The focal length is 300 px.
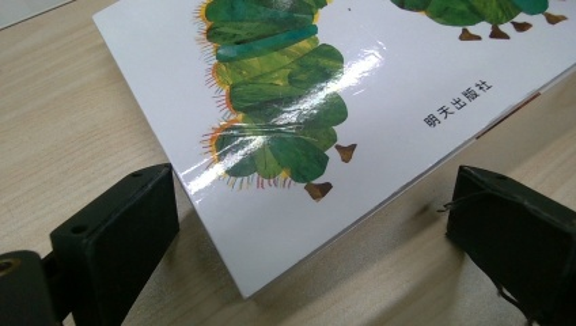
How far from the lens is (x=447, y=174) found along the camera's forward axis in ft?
0.352

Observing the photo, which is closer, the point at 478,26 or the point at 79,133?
the point at 478,26

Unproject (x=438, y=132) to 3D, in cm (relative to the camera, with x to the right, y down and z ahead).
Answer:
(4.2, -0.9, 8.3)

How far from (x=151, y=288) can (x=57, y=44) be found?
0.411 feet

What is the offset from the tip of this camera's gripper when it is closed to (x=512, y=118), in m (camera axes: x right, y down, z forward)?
(0.080, -0.025, 0.003)

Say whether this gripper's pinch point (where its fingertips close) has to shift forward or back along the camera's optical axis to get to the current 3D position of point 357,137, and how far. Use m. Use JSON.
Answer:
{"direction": "back", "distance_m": 0.030}

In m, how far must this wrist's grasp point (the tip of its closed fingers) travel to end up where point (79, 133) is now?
0.094

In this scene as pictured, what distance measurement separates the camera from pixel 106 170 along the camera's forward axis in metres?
0.109

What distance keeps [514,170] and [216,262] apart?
4.34 inches

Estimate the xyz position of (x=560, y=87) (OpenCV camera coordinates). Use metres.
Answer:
(0.114, -0.032, 0.123)

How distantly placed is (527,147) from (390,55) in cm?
6.7

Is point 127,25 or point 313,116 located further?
point 127,25

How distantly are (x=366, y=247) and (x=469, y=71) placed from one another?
2.49 inches

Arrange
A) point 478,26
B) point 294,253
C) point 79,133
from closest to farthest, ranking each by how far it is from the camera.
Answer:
1. point 294,253
2. point 478,26
3. point 79,133

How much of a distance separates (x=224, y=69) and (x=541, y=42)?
0.327ft

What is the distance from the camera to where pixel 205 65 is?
0.317 feet

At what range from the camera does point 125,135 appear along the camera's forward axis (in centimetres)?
11.5

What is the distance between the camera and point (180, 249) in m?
0.096

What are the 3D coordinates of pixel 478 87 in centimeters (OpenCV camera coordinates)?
(5.6, -2.2, 8.6)

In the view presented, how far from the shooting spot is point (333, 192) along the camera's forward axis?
7.9 cm

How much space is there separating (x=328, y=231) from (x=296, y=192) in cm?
1.3

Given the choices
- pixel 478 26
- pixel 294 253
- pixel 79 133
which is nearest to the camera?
pixel 294 253

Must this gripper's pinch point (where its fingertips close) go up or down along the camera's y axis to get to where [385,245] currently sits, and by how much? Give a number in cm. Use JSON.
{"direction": "down", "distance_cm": 1.9}

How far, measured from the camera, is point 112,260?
0.059 m

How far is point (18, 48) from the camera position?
0.137 metres

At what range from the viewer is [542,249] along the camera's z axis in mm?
61
